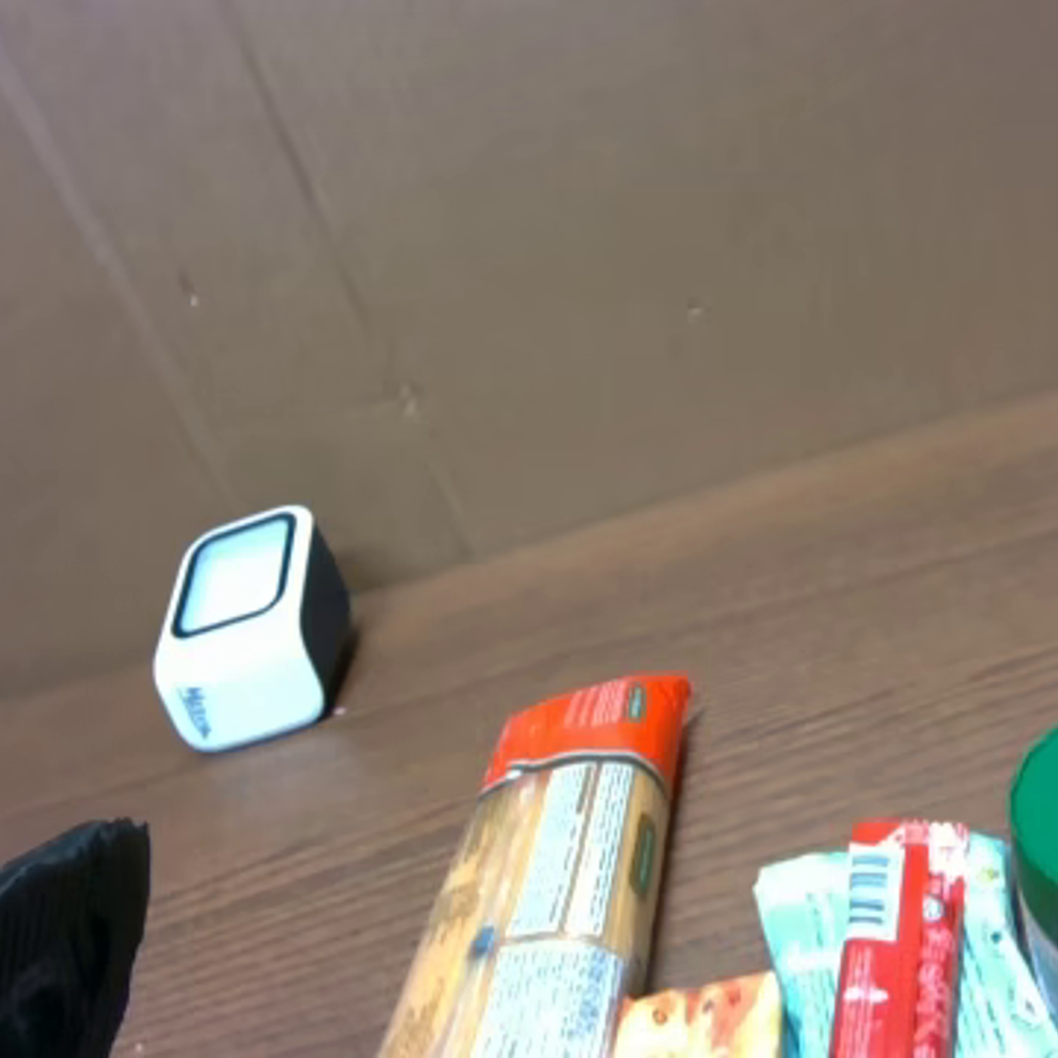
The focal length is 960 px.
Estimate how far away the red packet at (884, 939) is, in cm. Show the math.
Physical size: about 1.9 cm
Edge pixels: (848, 936), (921, 943)
Apparent size = sqrt((921 - 848)^2 + (943 - 936)^2) = 73 px
Depth = focal length * physical size / apparent size = 960 * 1.9 / 73 = 25.0 cm
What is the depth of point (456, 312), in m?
0.588
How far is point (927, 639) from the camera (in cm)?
41.2
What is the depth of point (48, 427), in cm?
63.3
